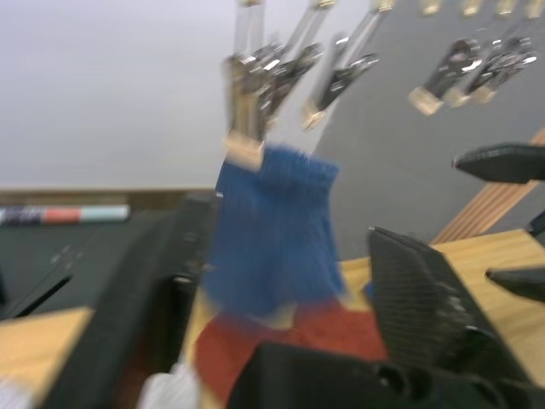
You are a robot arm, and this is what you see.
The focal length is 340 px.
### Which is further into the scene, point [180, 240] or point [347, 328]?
Point [347, 328]

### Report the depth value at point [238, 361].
About 26.8 centimeters

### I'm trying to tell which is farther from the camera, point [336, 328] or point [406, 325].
Point [336, 328]

